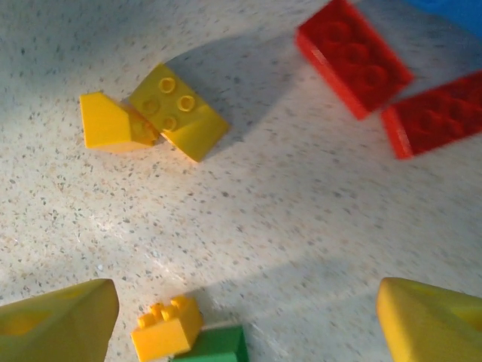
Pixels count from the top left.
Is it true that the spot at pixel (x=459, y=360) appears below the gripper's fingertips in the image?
Yes.
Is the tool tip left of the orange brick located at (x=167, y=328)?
No.
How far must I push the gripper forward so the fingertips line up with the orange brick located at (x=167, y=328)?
44 mm.
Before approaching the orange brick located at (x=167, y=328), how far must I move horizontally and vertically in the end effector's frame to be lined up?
44 mm left, then 74 mm down.
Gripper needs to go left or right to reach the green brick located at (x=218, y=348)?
Left.
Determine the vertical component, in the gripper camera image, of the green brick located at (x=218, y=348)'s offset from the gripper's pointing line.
88 mm down.
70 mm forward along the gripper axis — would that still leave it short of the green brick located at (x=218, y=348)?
No.
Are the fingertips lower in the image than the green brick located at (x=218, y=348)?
No.
